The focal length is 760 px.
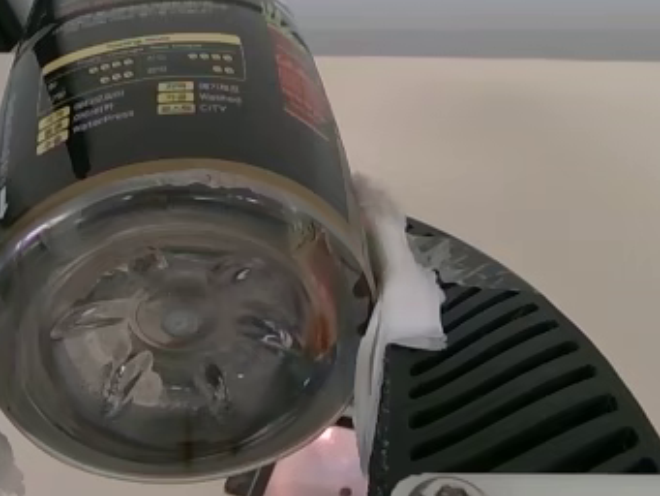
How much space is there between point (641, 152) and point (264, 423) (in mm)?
282

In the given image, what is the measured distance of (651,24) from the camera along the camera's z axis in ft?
1.33

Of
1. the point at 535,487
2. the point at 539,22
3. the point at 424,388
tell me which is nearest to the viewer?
the point at 535,487

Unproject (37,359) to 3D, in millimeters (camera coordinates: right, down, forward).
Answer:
(-40, 15, 101)

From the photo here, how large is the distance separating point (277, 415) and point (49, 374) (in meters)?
0.03

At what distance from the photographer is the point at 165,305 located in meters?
0.10

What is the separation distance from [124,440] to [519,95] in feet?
1.04

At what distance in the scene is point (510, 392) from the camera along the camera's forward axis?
0.09 metres

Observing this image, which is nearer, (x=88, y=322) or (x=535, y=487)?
(x=535, y=487)

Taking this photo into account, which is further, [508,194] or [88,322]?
[508,194]

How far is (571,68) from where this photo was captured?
387 mm

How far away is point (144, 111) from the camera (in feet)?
0.33

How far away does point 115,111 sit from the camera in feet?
0.33

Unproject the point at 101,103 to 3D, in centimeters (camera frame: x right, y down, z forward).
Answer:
(-3.2, -2.0, 10.3)

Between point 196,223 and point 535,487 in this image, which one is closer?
point 535,487

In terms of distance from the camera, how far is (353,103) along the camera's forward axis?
40.3cm

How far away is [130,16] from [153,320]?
0.05 metres

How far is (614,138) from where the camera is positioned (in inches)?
13.86

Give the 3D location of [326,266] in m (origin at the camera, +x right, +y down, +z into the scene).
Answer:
(-0.001, 0.002, 0.101)

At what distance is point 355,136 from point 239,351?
28.9 cm

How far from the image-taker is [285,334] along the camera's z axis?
106 mm

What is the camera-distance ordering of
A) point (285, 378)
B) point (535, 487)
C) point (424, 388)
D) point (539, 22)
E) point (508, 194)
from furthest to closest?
point (539, 22)
point (508, 194)
point (285, 378)
point (424, 388)
point (535, 487)

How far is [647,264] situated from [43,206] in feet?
0.87
